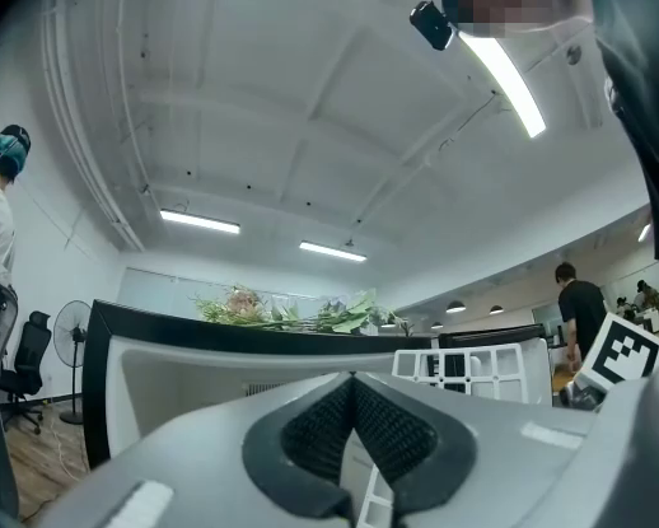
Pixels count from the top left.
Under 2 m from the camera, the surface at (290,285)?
no
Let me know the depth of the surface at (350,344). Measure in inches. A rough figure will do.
8 in from the camera.
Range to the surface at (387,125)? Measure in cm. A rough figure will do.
Depth: 230 cm.
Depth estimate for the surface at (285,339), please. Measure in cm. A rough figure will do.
17 cm, roughly.
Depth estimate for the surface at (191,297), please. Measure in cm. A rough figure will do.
Close to 338 cm.
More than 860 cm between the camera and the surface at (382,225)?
no
